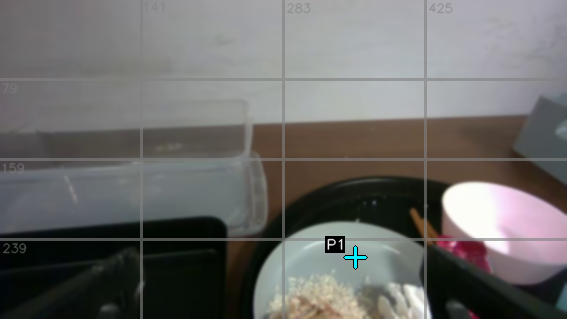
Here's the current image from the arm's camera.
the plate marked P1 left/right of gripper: right
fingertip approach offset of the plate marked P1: 6.2 inches
